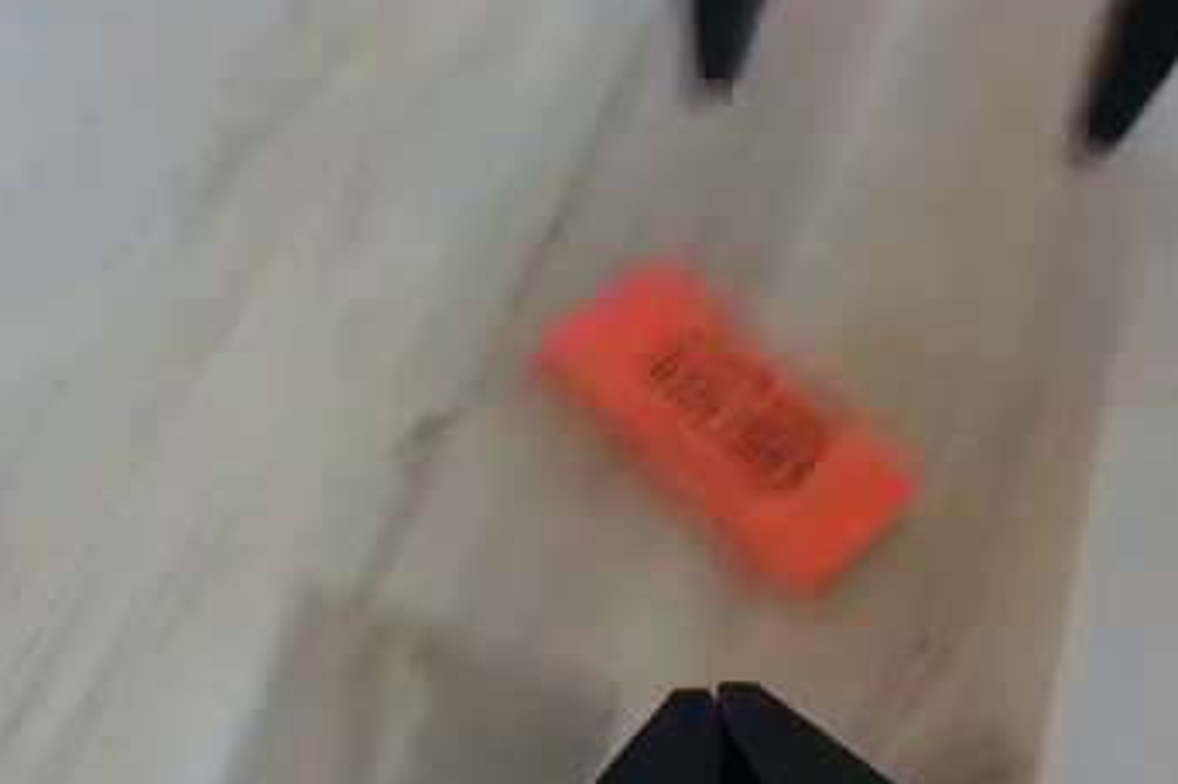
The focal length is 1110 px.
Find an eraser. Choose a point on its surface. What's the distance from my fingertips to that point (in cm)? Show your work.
Where the fingertips would meet: at (710, 736), depth ≈ 11.0 cm
Eraser: at (731, 429), depth ≈ 13.4 cm
Ahead = object depth - fingertip depth = 13.4 - 11.0 = 2.4 cm
Right of the fingertips ≈ 0.5 cm
Down from the fingertips ≈ -3.3 cm
Total distance = sqrt(ahead^2 + right^2 + down^2) = sqrt(2.4^2 + 0.5^2 + (-3.3)^2) = 4.1 cm
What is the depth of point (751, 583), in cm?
12.7
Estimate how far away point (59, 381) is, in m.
0.14
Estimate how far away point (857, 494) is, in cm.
13.1
